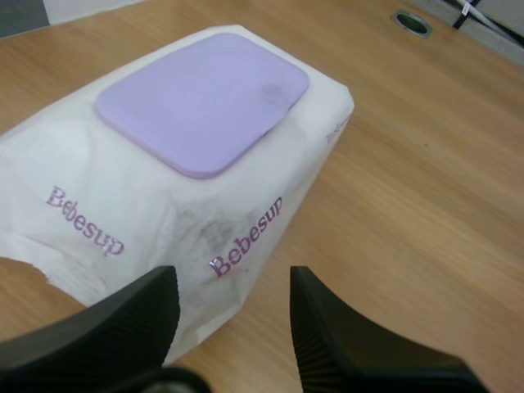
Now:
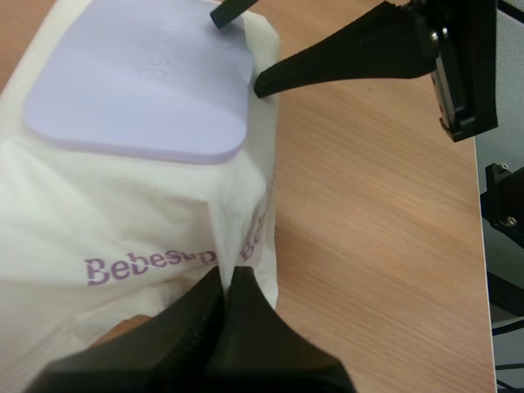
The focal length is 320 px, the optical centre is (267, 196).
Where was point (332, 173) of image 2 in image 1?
[380, 220]
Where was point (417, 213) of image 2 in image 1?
[463, 271]
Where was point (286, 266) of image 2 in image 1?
hidden
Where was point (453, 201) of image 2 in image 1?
[504, 266]
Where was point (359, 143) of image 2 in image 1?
[409, 195]
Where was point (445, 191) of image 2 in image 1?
[496, 254]
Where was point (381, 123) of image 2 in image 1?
[435, 178]
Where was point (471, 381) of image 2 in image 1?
out of view
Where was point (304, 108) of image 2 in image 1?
[360, 155]
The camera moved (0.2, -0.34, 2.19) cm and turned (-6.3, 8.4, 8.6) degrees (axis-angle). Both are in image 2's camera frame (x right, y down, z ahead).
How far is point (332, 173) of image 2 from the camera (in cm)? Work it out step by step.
In image 1: (380, 220)
Lens distortion: small
Corrected for the turn = (380, 220) rotated by (6.3, -8.4, -8.6) degrees = (329, 172)
Disparity in x = 329 − 332 = -3 px, too small to triangulate
Depth by eye ≈ 23.7 cm
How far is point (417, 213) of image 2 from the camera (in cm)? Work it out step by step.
In image 1: (463, 271)
Lens distortion: small
Corrected for the turn = (463, 271) rotated by (6.3, -8.4, -8.6) degrees = (407, 207)
Disparity in x = 407 − 417 = -10 px
Pixels from centre = 407 − 267 = 140 px
Depth = (focal length × move right − pixels from centre × move ahead) ÷ disparity = (320 × 0.2 − 140 × 2.19) ÷ (-10) = (64 − 306.6) ÷ (-10) = -242.6 ÷ (-10) = 24.3 cm
